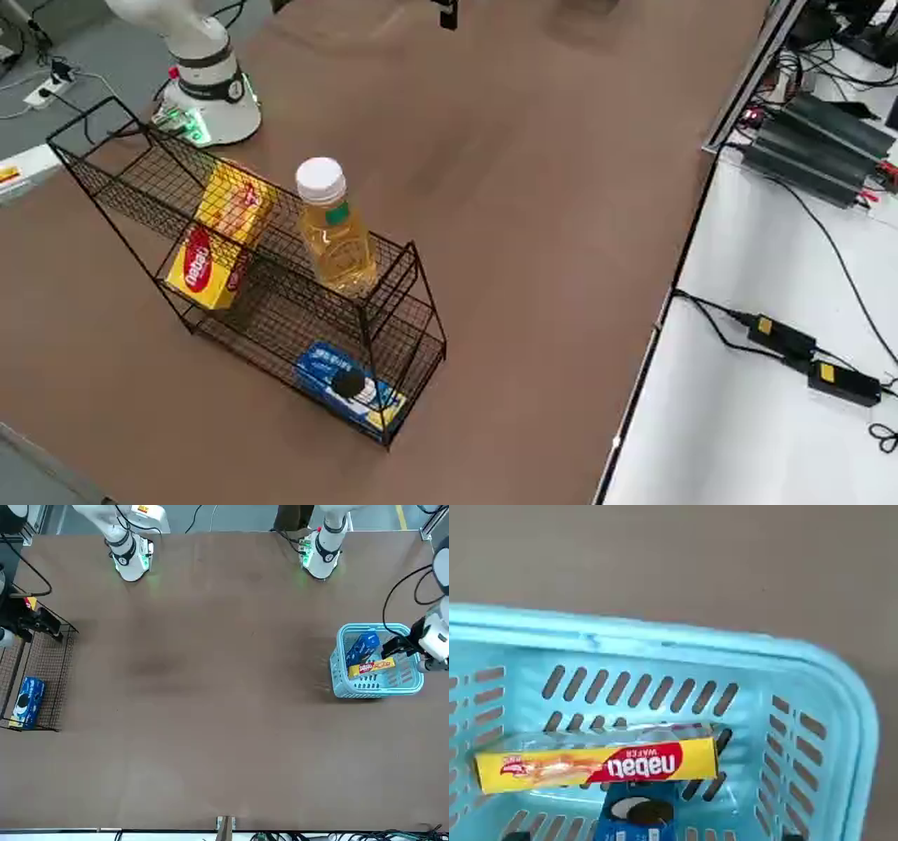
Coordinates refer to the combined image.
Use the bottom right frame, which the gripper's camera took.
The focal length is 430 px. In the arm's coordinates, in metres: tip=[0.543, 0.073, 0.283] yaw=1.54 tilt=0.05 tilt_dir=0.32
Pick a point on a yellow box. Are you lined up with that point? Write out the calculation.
Yellow box: at (596, 764)
Spot straight below the gripper: (673, 705)
Gap right in the image: about -0.060 m
Gap up in the image: about -0.032 m
Image right, in the arm's axes = (cos(yaw), sin(yaw)) = (cos(1.54), sin(1.54)) = (0.031, 1.000)
Image up, in the arm's axes = (-sin(yaw), cos(yaw)) = (-1.000, 0.031)
Move = gap right * image right + gap up * image up = -0.060 * (0.031, 1.000) + (-0.032) * (-1.000, 0.031) = (0.030, -0.061) m
New position = tip + move = (0.543, 0.073) + (0.030, -0.061) = (0.573, 0.012) m
Length of the move = sqrt(0.030^2 + (-0.061)^2) = 0.068 m
Lined up (within 0.02 m)? 0.068 >= 0.02, so no
